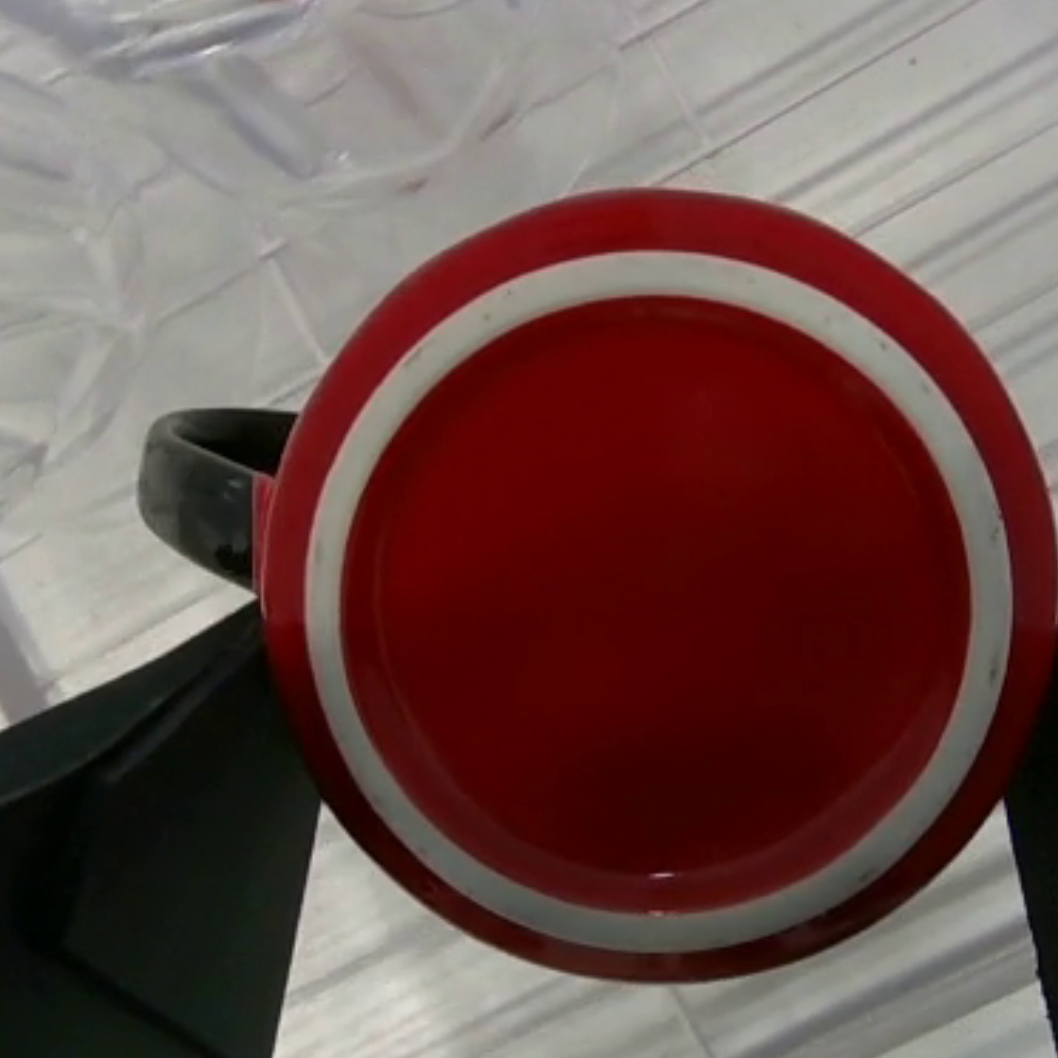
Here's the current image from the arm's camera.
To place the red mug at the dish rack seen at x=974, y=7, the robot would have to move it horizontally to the right in the image.
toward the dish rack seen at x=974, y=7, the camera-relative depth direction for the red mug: farther
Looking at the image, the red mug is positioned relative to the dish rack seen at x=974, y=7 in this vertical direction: down.
